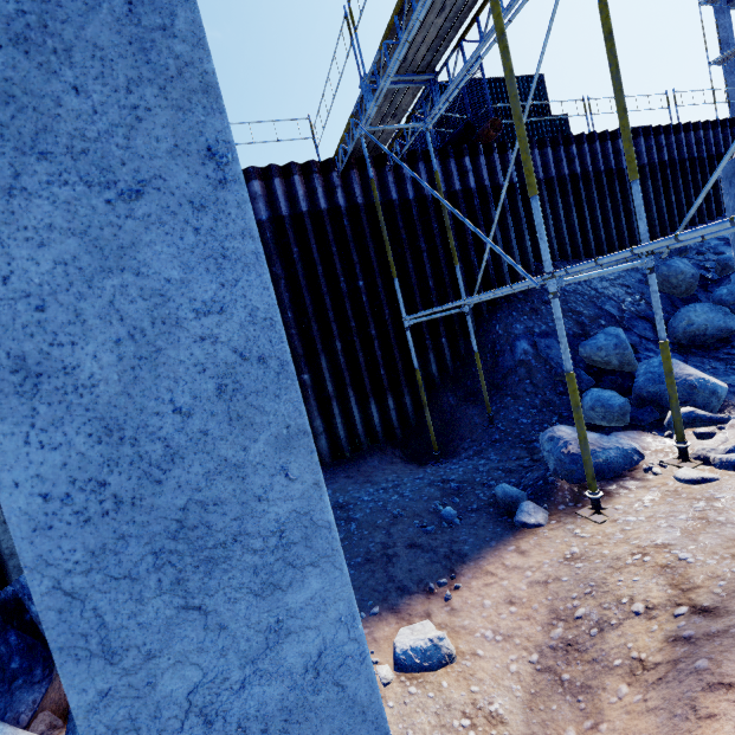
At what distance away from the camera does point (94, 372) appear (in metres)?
0.77

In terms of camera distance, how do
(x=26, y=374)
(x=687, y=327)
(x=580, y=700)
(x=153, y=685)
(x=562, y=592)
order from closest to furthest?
1. (x=26, y=374)
2. (x=153, y=685)
3. (x=580, y=700)
4. (x=562, y=592)
5. (x=687, y=327)

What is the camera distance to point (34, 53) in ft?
2.41

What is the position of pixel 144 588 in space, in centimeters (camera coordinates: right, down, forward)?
(-47, 47, 80)

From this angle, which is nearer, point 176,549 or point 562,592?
point 176,549

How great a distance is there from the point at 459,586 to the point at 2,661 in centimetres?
414

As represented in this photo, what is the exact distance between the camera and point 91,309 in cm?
76

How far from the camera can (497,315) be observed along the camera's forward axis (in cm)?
1097

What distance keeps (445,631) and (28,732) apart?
3313 millimetres

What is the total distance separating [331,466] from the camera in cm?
958

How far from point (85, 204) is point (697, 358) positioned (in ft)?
36.7

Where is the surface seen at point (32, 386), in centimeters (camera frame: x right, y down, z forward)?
(-65, 4, 73)

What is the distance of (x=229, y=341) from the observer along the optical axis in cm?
84

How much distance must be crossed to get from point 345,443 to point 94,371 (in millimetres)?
9291

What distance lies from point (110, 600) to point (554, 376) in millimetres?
9626

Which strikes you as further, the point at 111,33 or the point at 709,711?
the point at 709,711

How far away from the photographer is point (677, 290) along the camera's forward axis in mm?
10130

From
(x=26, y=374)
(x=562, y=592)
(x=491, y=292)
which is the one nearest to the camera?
(x=26, y=374)

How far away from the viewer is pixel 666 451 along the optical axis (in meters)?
5.23

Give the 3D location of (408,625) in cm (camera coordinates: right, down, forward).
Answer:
(43, 266, 390)

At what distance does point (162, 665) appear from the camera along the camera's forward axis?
81cm

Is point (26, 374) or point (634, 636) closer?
point (26, 374)

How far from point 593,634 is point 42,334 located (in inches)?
157
